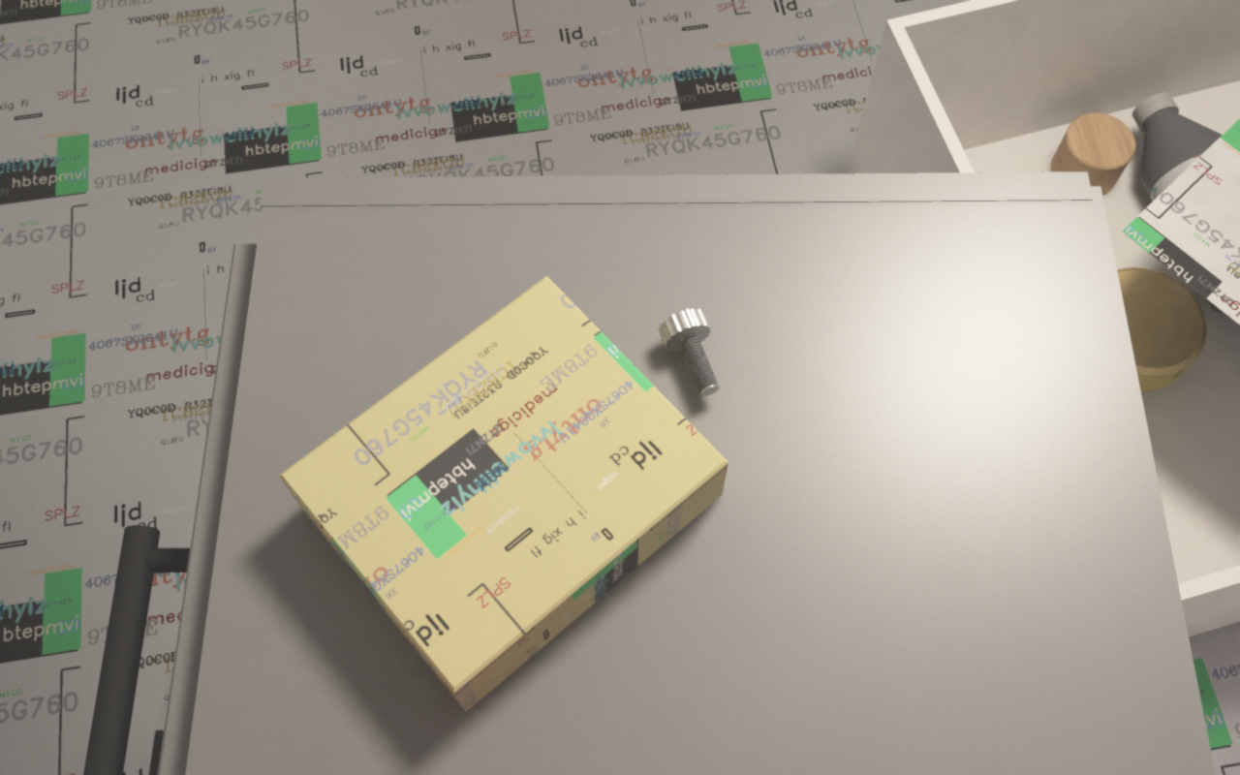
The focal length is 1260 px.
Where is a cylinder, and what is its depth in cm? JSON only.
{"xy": [1096, 149], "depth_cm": 92.3}
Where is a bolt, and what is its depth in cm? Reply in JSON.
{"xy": [689, 340], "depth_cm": 36.6}
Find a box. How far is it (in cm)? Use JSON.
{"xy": [507, 488], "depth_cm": 32.9}
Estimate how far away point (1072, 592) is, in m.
0.343
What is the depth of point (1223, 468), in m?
0.862
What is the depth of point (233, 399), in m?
0.383
